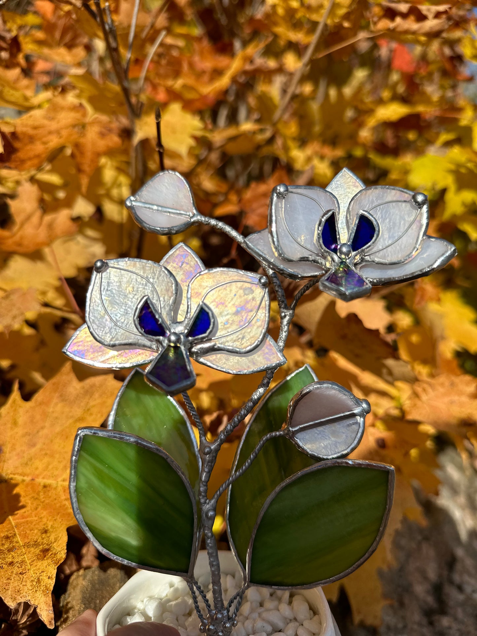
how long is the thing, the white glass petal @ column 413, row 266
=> About 35 mm
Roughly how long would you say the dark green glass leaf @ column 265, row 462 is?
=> About 89 mm
